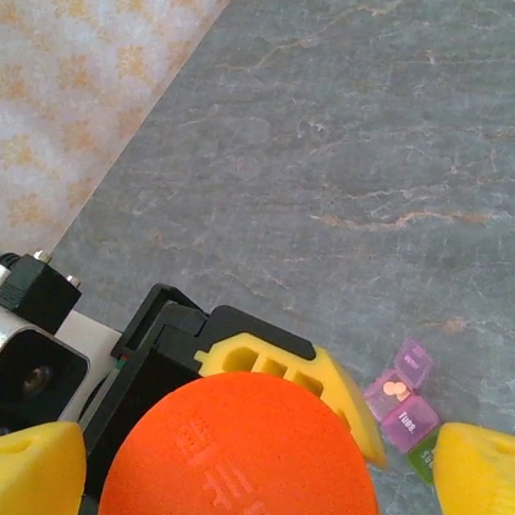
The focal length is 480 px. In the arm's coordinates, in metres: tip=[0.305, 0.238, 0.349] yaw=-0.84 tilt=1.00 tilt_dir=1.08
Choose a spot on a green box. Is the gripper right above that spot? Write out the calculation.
Green box: at (424, 460)
Where the gripper would land: (260, 445)
Error right in the picture ≈ -0.027 m (measured parallel to the ground, though from here the point appears right of the landing spot)
Error up in the picture ≈ 0.016 m (measured parallel to the ground, though from here the point appears below the landing spot)
Picture right, in the arm's axes = (cos(yaw), sin(yaw)) = (cos(-0.84), sin(-0.84)) = (0.667, -0.745)
Picture up, in the arm's axes = (-sin(yaw), cos(yaw)) = (0.745, 0.667)
Move = error right · picture right + error up · picture up = -0.027 · (0.667, -0.745) + 0.016 · (0.745, 0.667) = (-0.006, 0.031) m
Target = tip + move = (0.305, 0.238) + (-0.006, 0.031) = (0.299, 0.269) m
Length of the move = √((-0.006)² + 0.031²) = 0.032 m
Lined up (within 0.02 m)? 0.032 ≥ 0.02, so no
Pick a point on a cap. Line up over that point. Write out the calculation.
Cap: at (236, 478)
Where the gripper would land: (260, 445)
Error right in the picture ≈ 0.000 m
Error up in the picture ≈ -0.006 m
Picture right, in the arm's axes = (cos(yaw), sin(yaw)) = (cos(-0.84), sin(-0.84)) = (0.667, -0.745)
Picture up, in the arm's axes = (-sin(yaw), cos(yaw)) = (0.745, 0.667)
Move = error right · picture right + error up · picture up = 0.000 · (0.667, -0.745) + (-0.006) · (0.745, 0.667) = (-0.004, -0.004) m
Target = tip + move = (0.305, 0.238) + (-0.004, -0.004) = (0.301, 0.234) m
Length of the move = √((-0.004)² + (-0.004)²) = 0.006 m
Lined up before the move (within 0.02 m)? 0.006 < 0.02, so yes
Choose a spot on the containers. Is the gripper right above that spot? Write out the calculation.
Containers: at (409, 400)
Where the gripper would land: (260, 445)
Error right in the picture ≈ -0.032 m (measured parallel to the ground, though from here the point appears right of the landing spot)
Error up in the picture ≈ 0.061 m
Picture right, in the arm's axes = (cos(yaw), sin(yaw)) = (cos(-0.84), sin(-0.84)) = (0.667, -0.745)
Picture up, in the arm's axes = (-sin(yaw), cos(yaw)) = (0.745, 0.667)
Move = error right · picture right + error up · picture up = -0.032 · (0.667, -0.745) + 0.061 · (0.745, 0.667) = (0.024, 0.065) m
Target = tip + move = (0.305, 0.238) + (0.024, 0.065) = (0.329, 0.303) m
Length of the move = √(0.024² + 0.065²) = 0.069 m
Lined up (within 0.02 m)? 0.069 ≥ 0.02, so no
